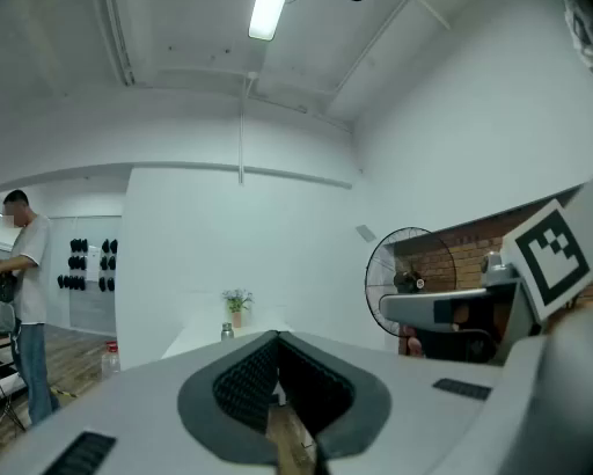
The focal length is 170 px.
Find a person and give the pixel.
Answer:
[22,299]

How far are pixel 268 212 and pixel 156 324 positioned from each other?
1.345 m

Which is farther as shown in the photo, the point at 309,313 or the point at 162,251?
the point at 309,313

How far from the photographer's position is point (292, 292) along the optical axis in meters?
1.497

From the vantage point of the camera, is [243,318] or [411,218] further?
[411,218]

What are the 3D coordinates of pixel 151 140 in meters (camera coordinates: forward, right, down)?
(1.232, -1.360, -0.971)

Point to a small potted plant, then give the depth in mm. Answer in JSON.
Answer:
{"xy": [236, 301], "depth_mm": 1182}

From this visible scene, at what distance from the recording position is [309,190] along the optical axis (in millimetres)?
1825

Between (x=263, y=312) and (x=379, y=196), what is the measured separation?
5.590 ft

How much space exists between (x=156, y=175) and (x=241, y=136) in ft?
2.991

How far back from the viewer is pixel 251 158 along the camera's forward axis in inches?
62.58

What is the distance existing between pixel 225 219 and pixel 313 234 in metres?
0.836

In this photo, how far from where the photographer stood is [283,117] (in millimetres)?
1875

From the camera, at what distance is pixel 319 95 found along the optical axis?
6.305 feet

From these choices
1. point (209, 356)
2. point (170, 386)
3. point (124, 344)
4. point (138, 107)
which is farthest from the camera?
point (138, 107)

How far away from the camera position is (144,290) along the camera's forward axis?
102.3 centimetres

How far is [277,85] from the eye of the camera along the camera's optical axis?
1.711 meters

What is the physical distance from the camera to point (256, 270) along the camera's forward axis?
1417mm

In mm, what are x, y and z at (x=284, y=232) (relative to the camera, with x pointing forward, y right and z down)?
(1595, -109, -48)
